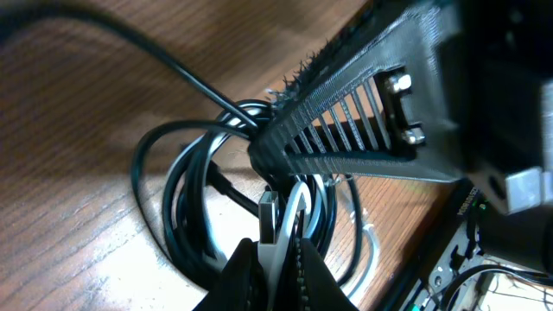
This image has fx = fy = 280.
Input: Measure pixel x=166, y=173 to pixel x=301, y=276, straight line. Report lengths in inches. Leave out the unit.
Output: 4.8
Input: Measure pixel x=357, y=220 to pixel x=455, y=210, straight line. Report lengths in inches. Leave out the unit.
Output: 5.0
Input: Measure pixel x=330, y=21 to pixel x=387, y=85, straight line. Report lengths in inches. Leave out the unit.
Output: 6.1
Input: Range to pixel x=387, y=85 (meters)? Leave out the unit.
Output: 0.091
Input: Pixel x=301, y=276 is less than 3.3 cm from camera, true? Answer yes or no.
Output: no
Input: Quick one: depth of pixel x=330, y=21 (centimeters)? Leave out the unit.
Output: 22.0
